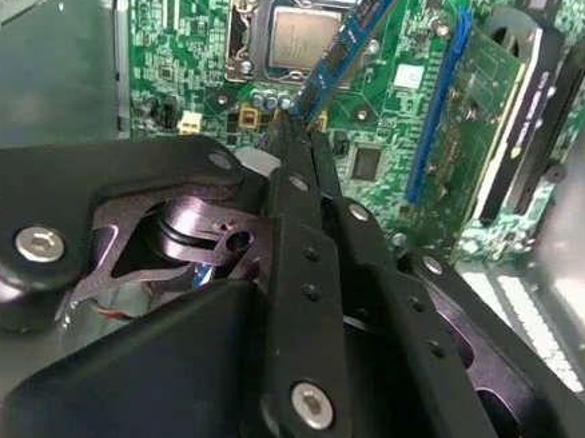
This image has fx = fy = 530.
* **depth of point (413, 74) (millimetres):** 272
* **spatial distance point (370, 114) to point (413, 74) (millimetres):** 30
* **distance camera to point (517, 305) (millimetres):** 314
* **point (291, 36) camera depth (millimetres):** 253
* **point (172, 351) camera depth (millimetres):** 72
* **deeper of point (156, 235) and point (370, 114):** point (370, 114)
